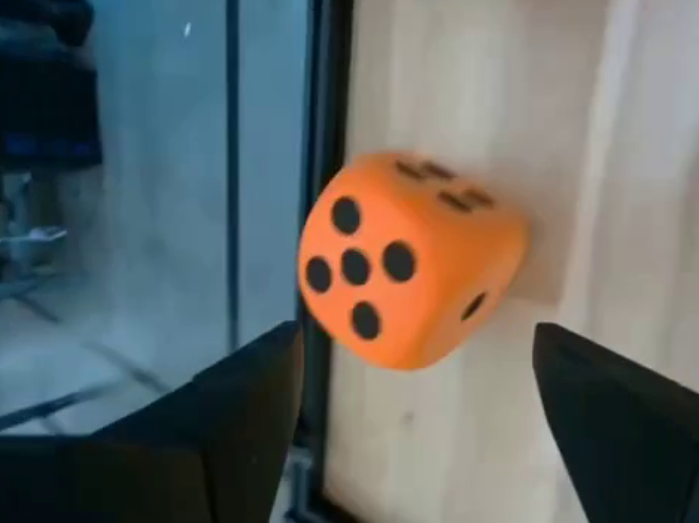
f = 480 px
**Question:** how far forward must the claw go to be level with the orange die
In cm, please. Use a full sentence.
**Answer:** Ignoring sideways offset, the orange die is ahead of the fingertips along the gripper's axis by 9.4 centimeters.

